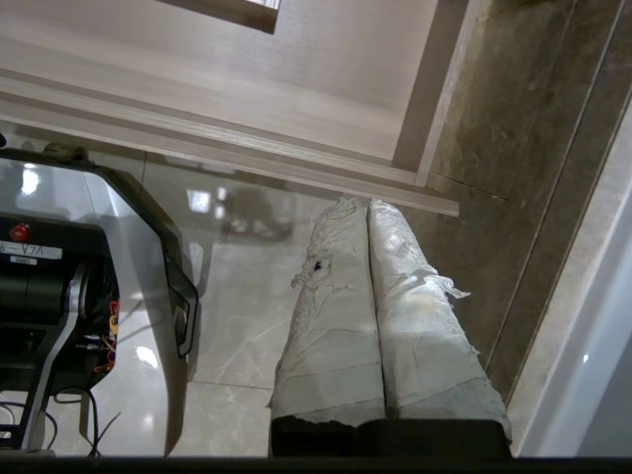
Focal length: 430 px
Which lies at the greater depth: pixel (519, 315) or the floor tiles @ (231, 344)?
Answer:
The floor tiles @ (231, 344)
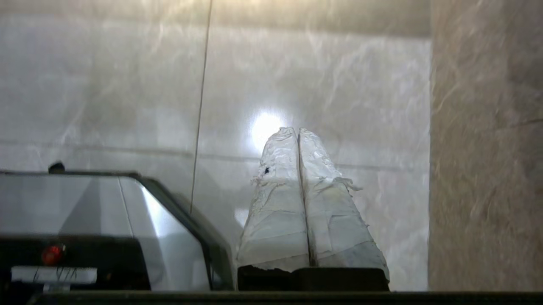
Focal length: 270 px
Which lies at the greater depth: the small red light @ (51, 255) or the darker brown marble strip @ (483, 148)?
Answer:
The darker brown marble strip
